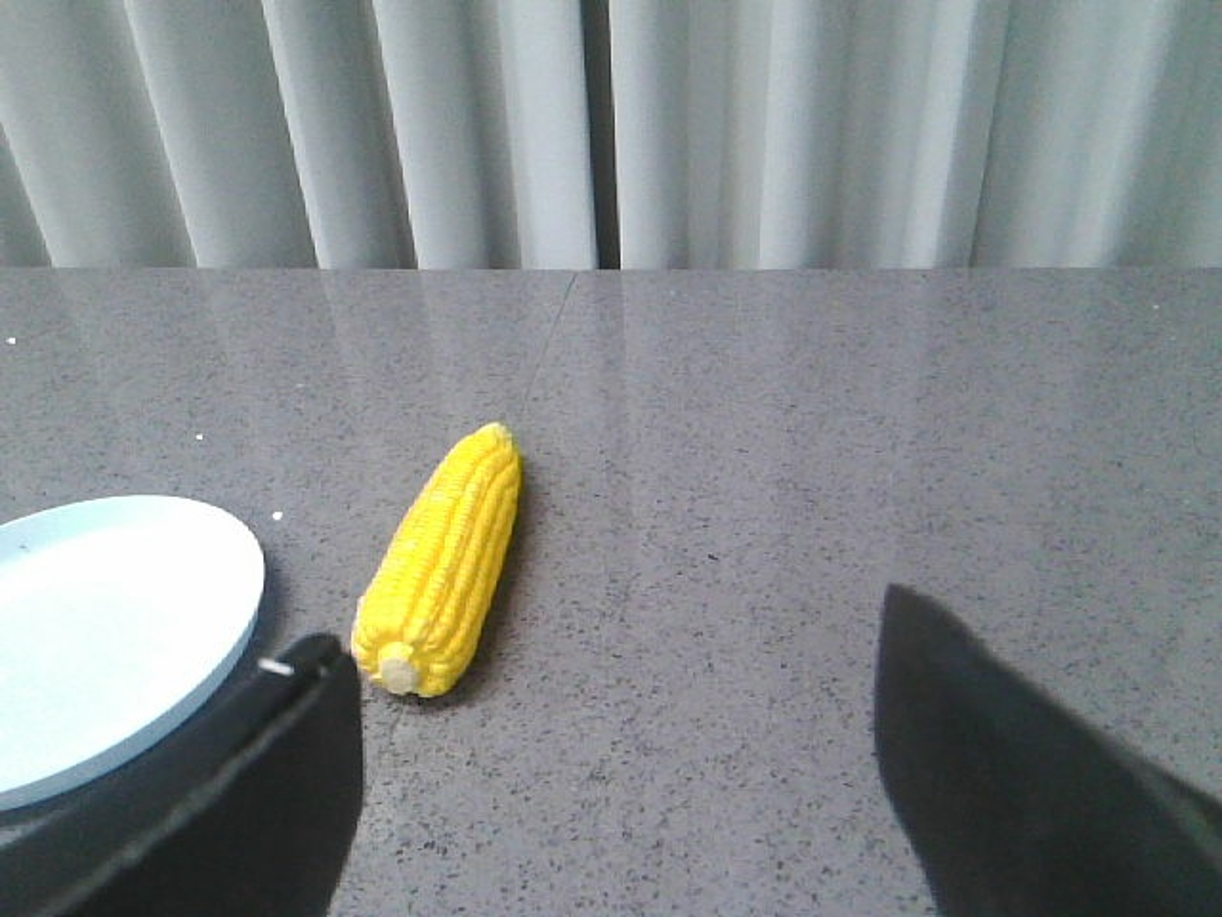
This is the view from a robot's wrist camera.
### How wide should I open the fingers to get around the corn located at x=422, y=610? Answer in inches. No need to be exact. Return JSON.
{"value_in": 2}

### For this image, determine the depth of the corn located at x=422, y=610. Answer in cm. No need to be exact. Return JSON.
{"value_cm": 37}

